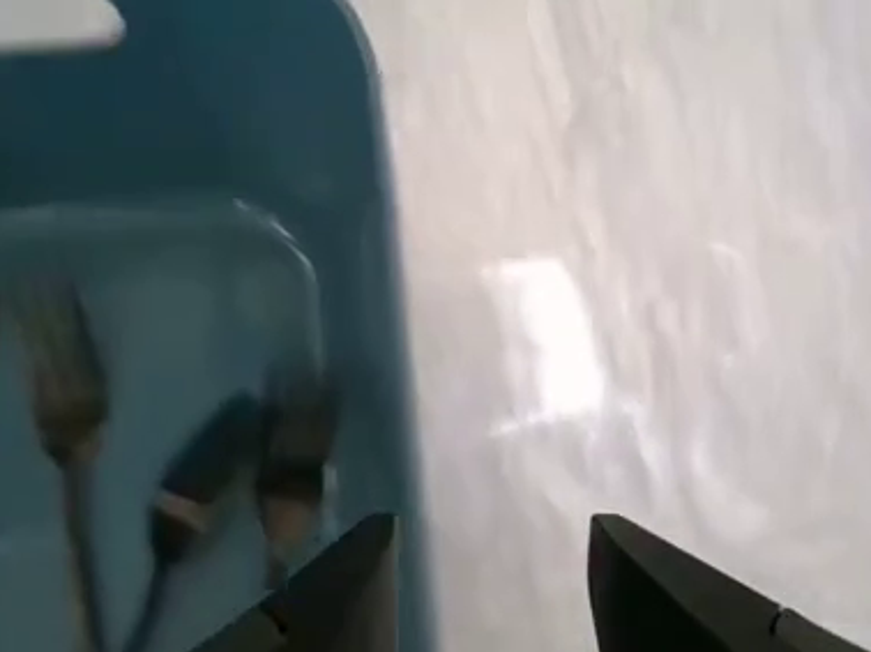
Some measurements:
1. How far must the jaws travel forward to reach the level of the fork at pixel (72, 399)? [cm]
around 14.9 centimeters
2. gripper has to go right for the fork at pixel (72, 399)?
no
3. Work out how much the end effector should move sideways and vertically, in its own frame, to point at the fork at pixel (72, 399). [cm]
13.3 centimeters to the left; 2.8 centimeters down
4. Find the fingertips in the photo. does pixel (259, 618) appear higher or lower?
lower
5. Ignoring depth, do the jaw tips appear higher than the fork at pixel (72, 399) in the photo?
no
